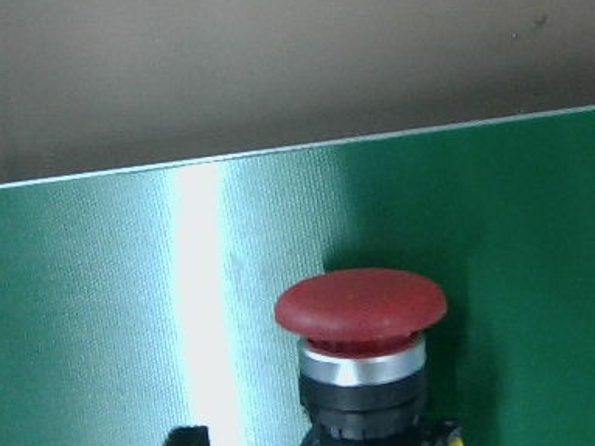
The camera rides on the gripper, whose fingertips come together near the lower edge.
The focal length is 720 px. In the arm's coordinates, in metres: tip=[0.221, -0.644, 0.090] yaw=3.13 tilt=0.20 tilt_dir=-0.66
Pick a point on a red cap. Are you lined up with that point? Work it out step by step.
Red cap: at (351, 311)
Spot straight below the gripper: (431, 424)
Gap right in the image ≈ -0.016 m
Gap up in the image ≈ 0.028 m
Image right, in the arm's axes = (cos(yaw), sin(yaw)) = (cos(3.13), sin(3.13)) = (-1.000, 0.012)
Image up, in the arm's axes = (-sin(yaw), cos(yaw)) = (-0.012, -1.000)
Move = gap right × image right + gap up × image up = -0.016 × (-1.000, 0.012) + 0.028 × (-0.012, -1.000) = (0.016, -0.028) m
New position = tip + move = (0.221, -0.644) + (0.016, -0.028) = (0.237, -0.672) m
Length of the move = √(0.016² + (-0.028)²) = 0.032 m
Lined up (within 0.02 m)? 0.032 ≥ 0.02, so no
